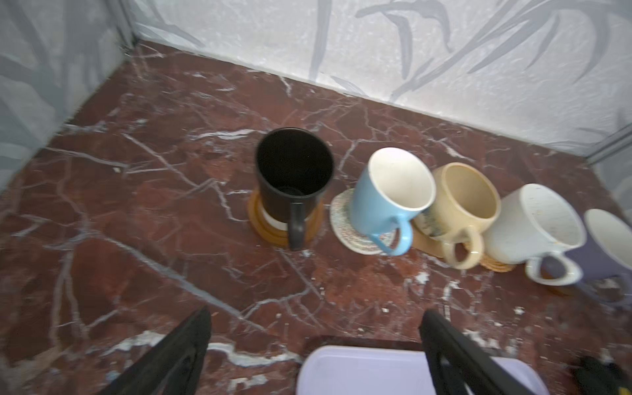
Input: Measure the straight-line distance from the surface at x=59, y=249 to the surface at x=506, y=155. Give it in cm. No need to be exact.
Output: Best guess: 80 cm.
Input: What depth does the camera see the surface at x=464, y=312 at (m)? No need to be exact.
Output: Estimated at 0.31 m.
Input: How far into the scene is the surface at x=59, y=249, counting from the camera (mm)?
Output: Around 246 mm.
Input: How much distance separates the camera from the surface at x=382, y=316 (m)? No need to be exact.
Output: Around 0.29 m.
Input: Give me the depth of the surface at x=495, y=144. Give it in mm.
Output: I'd estimate 537 mm.
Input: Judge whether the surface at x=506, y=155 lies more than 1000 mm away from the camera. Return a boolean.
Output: False
